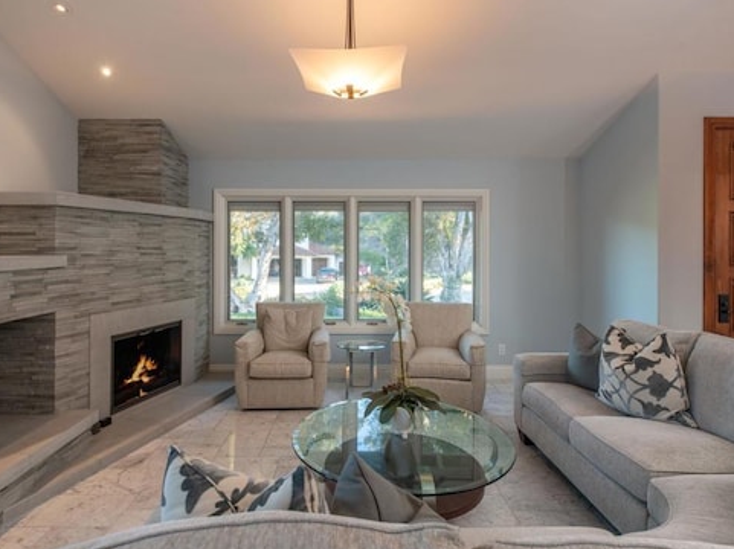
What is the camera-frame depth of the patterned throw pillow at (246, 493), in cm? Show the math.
Edges: (161, 491), (323, 483)
Real span parallel to the image plane ≈ 35.1 cm
Span in pixels = sqrt((323 - 161)^2 + (491 - 483)^2) = 162 px
Focal length ≈ 440 px
Depth = focal length * real span / span in pixels = 440 * 35.1 / 162 = 95.3 cm
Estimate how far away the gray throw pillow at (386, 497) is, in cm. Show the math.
Edges: (350, 455), (443, 521)
Real span parallel to the image plane ≈ 25.5 cm
Span in pixels = sqrt((443 - 350)^2 + (521 - 455)^2) = 114 px
Depth = focal length * real span / span in pixels = 440 * 25.5 / 114 = 98.4 cm
